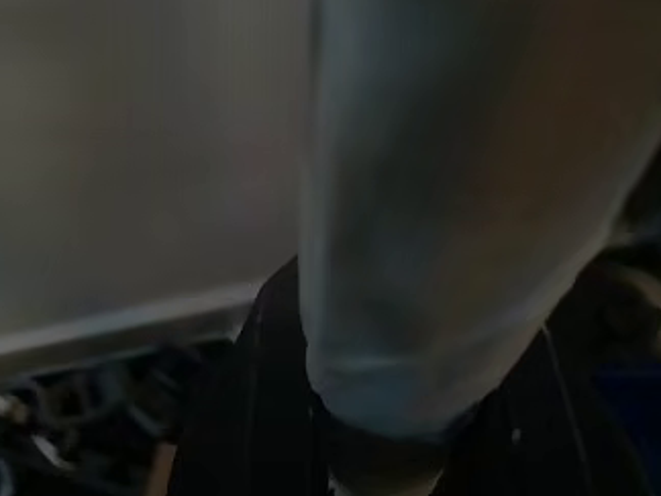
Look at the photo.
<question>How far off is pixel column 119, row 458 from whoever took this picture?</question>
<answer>Approximately 26.4 inches.</answer>
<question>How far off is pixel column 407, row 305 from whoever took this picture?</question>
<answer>Approximately 2.4 inches.</answer>
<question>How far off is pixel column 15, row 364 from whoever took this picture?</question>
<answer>Approximately 26.1 inches.</answer>
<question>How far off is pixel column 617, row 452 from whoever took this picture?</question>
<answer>Approximately 2.8 inches.</answer>
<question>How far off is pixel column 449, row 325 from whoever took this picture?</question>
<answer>Approximately 2.5 inches.</answer>
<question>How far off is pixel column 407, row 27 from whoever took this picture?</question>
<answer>Approximately 2.1 inches.</answer>
